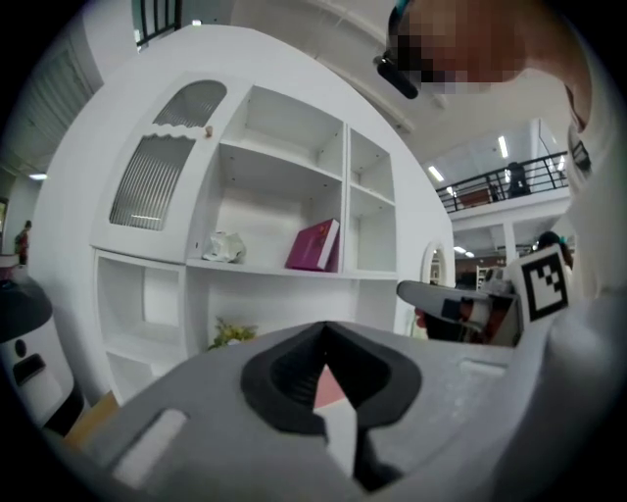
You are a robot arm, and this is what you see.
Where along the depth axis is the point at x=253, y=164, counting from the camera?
Approximately 39.3cm
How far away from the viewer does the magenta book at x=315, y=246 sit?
Approximately 44.4cm
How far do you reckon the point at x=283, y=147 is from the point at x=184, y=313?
Approximately 73.9cm
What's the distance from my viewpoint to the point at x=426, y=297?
Approximately 13.0cm
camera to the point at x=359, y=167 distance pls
Approximately 76.3cm
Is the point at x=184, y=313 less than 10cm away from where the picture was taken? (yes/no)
No
